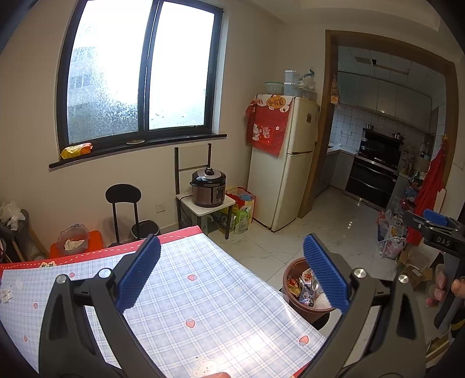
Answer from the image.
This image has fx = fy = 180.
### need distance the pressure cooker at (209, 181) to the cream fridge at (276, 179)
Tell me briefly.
0.69 metres or so.

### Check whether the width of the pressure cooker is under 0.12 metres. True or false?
false

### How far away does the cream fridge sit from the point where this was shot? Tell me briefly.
It's about 1.67 metres away.

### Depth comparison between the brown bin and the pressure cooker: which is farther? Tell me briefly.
Probably the pressure cooker.

